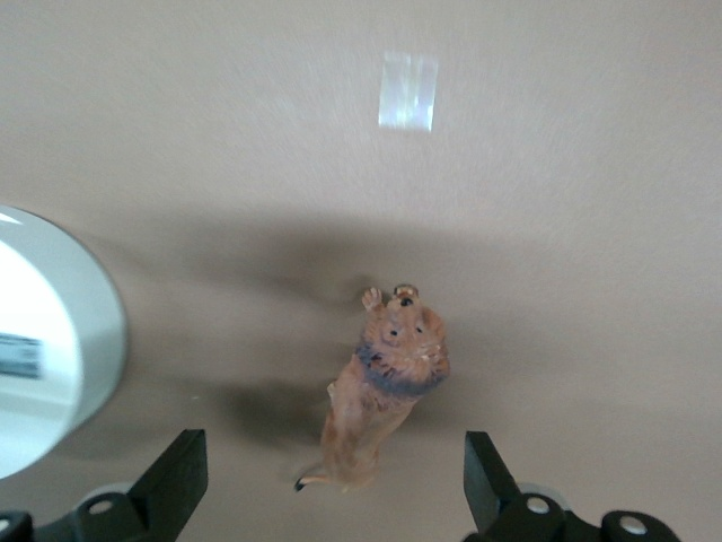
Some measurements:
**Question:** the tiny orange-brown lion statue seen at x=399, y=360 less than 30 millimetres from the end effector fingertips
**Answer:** No

